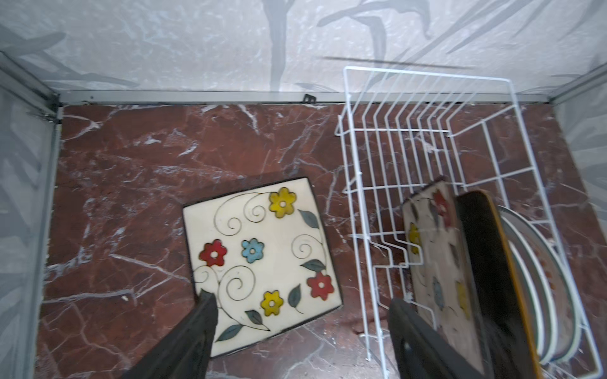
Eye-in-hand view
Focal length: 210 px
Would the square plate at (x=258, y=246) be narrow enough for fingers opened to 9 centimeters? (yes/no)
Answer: No
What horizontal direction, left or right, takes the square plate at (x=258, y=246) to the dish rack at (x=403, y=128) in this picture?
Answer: Right
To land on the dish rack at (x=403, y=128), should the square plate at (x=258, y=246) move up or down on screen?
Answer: Up
